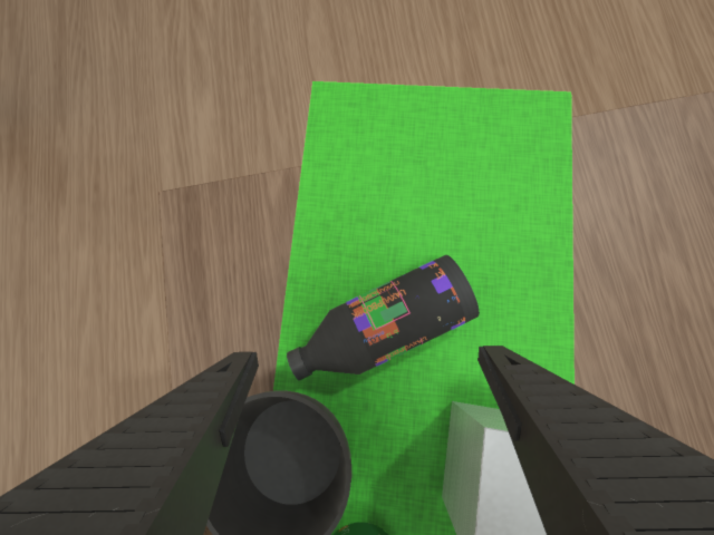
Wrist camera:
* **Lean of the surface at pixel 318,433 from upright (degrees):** 90 degrees
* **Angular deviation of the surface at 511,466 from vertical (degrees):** 90 degrees
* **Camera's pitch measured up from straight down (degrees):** 12 degrees
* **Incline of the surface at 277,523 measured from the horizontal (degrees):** 78 degrees
